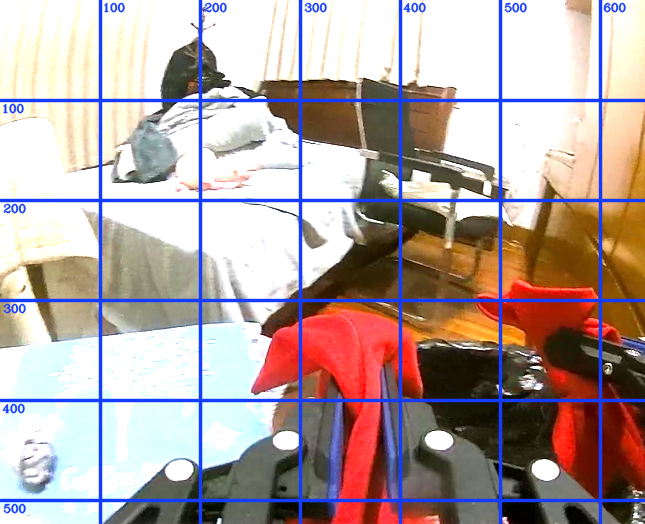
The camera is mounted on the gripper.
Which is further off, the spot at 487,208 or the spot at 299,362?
the spot at 487,208
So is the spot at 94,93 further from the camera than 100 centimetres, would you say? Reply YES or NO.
YES
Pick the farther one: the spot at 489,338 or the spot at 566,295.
the spot at 489,338
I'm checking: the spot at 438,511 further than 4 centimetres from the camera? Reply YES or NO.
YES
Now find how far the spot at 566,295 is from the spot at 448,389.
~27.4 centimetres
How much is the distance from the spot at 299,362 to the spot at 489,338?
~134.0 centimetres
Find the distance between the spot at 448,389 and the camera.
~36.5 centimetres
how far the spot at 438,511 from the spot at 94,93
~293.9 centimetres
